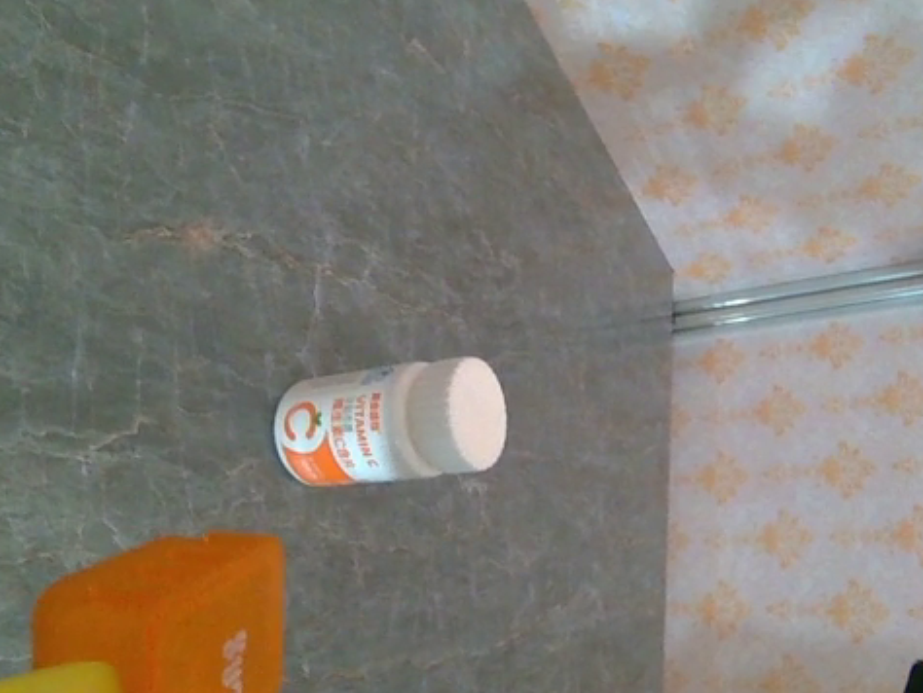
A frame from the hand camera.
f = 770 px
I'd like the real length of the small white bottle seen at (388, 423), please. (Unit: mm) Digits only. 90
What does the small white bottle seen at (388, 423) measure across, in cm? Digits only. 4.0
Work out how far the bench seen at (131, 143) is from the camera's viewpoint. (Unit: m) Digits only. 0.254
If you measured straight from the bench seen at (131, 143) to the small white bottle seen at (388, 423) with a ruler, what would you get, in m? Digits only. 0.127
